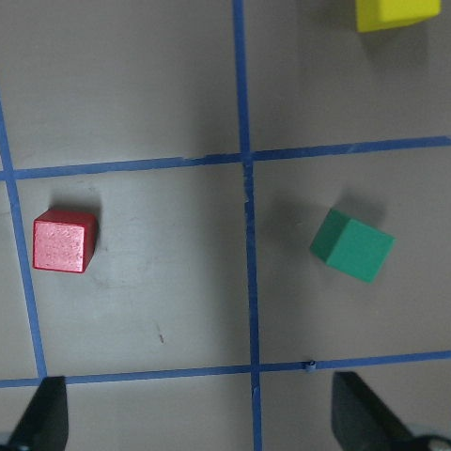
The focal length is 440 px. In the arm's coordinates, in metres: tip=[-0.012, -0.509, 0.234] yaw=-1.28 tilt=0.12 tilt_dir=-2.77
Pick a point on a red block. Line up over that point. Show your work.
Red block: at (64, 235)
Going straight down, the gripper lands at: (172, 216)
Gap right in the image ≈ -0.102 m
Gap up in the image ≈ -0.005 m
Image right, in the arm's axes = (cos(yaw), sin(yaw)) = (cos(-1.28), sin(-1.28)) = (0.287, -0.958)
Image up, in the arm's axes = (-sin(yaw), cos(yaw)) = (0.958, 0.287)
Move = gap right · image right + gap up · image up = -0.102 · (0.287, -0.958) + (-0.005) · (0.958, 0.287) = (-0.034, 0.096) m
Target = tip + move = (-0.012, -0.509) + (-0.034, 0.096) = (-0.046, -0.413) m
Distance to move = √((-0.034)² + 0.096²) = 0.102 m
Lined up before the move (within 0.02 m)? 0.102 ≥ 0.02, so no
